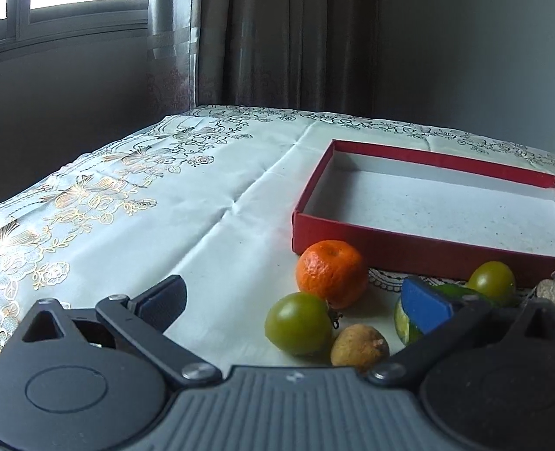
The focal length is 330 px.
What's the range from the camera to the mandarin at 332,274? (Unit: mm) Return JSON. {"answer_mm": 180}
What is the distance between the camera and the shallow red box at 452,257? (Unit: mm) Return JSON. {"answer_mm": 199}
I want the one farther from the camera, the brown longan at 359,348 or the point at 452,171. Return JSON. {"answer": "point at 452,171"}
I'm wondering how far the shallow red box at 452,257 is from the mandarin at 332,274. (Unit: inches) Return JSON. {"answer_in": 3.6}
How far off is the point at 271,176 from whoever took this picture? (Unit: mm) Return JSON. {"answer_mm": 358}
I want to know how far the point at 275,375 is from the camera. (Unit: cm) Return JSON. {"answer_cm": 6.3}
